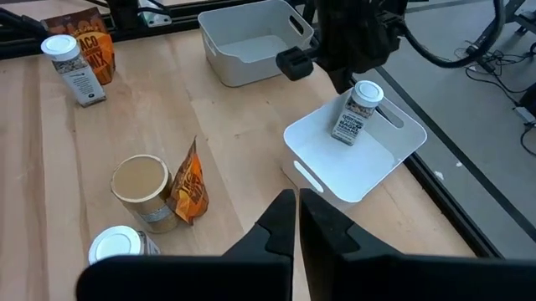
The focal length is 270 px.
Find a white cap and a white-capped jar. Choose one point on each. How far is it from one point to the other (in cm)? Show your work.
White cap: at (60, 47), depth ≈ 38.2 cm
White-capped jar: at (365, 97), depth ≈ 39.0 cm
Difference in the image plane ≈ 44.1 cm
Depth difference = 39.0 - 38.2 = 0.8 cm
Total distance = √(difference in the image plane² + depth difference²) = √(44.1² + 0.8²) = 44.1 cm
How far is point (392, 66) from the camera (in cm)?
201.3
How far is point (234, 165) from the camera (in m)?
0.43
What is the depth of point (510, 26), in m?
2.47
